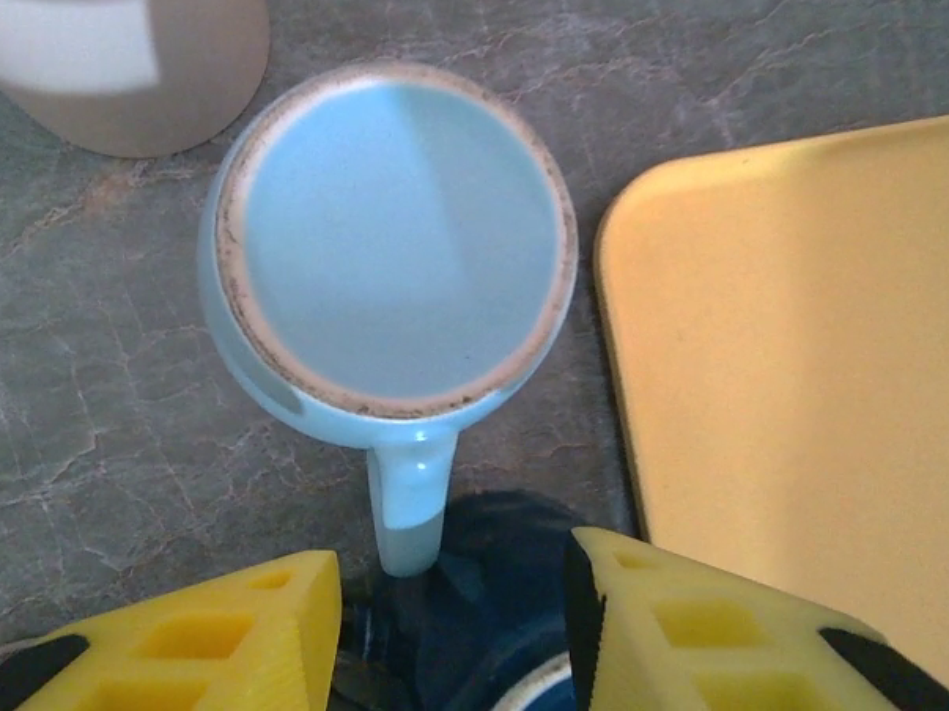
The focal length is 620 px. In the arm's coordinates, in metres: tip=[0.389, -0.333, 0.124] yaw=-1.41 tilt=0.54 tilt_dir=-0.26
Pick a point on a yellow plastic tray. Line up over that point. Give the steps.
Yellow plastic tray: at (776, 277)
Spot straight below the gripper: (416, 517)
Gap right in the picture ≈ 0.145 m
Gap up in the picture ≈ 0.059 m
Picture right, in the arm's axes = (cos(yaw), sin(yaw)) = (cos(-1.41), sin(-1.41)) = (0.160, -0.987)
Picture up, in the arm's axes = (-sin(yaw), cos(yaw)) = (0.987, 0.160)
Move = gap right * picture right + gap up * picture up = 0.145 * (0.160, -0.987) + 0.059 * (0.987, 0.160) = (0.081, -0.134) m
New position = tip + move = (0.389, -0.333) + (0.081, -0.134) = (0.470, -0.467) m
Length of the move = sqrt(0.081^2 + (-0.134)^2) = 0.157 m
Lined up already (within 0.02 m)? 0.157 >= 0.02, so no
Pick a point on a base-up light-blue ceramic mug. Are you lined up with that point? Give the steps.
Base-up light-blue ceramic mug: at (389, 238)
Spot straight below the gripper: (416, 517)
Gap right in the picture ≈ -0.008 m
Gap up in the picture ≈ 0.050 m
Picture right, in the arm's axes = (cos(yaw), sin(yaw)) = (cos(-1.41), sin(-1.41)) = (0.160, -0.987)
Picture up, in the arm's axes = (-sin(yaw), cos(yaw)) = (0.987, 0.160)
Move = gap right * picture right + gap up * picture up = -0.008 * (0.160, -0.987) + 0.050 * (0.987, 0.160) = (0.048, 0.016) m
New position = tip + move = (0.389, -0.333) + (0.048, 0.016) = (0.437, -0.317) m
Length of the move = sqrt(0.048^2 + 0.016^2) = 0.051 m
Lined up (within 0.02 m)? 0.051 >= 0.02, so no
